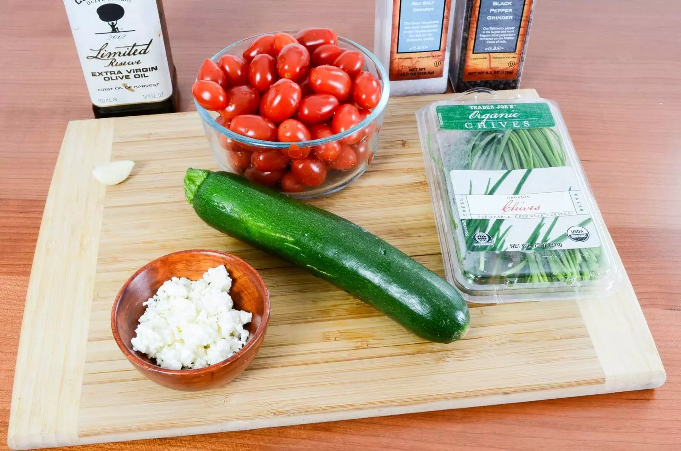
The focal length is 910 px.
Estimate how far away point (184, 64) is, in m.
0.867
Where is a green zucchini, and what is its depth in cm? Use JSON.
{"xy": [330, 251], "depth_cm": 60.5}
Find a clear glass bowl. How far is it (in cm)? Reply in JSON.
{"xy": [333, 176], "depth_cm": 69.1}
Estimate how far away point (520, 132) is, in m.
0.714
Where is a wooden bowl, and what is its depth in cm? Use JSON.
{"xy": [191, 269], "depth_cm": 60.5}
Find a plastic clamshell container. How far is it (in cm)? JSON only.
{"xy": [512, 201], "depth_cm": 65.7}
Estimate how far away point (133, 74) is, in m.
0.738
